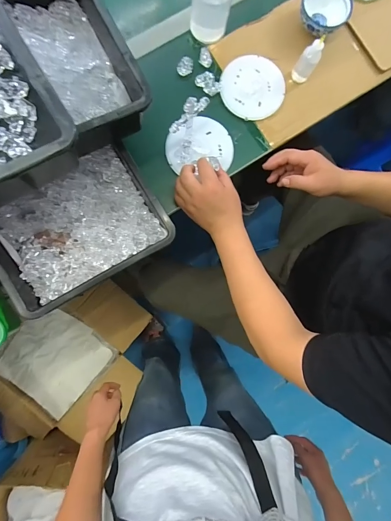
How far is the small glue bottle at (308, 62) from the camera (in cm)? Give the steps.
Edges: (324, 35), (295, 82)
Physical size ≈ 10.9 cm
Apparent size = √((324 − 295)² + (82 − 35)²) = 55 px
Focal length ≈ 300 px
Depth = focal length × physical size ÷ apparent size = 300 × 10.9 ÷ 55 = 59.5 cm
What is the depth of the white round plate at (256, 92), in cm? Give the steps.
Edges: (254, 54), (254, 121)
Physical size ≈ 13.8 cm
Apparent size = 121 − 54 = 67 px
Depth = focal length × physical size ÷ apparent size = 300 × 13.8 ÷ 67 = 61.8 cm
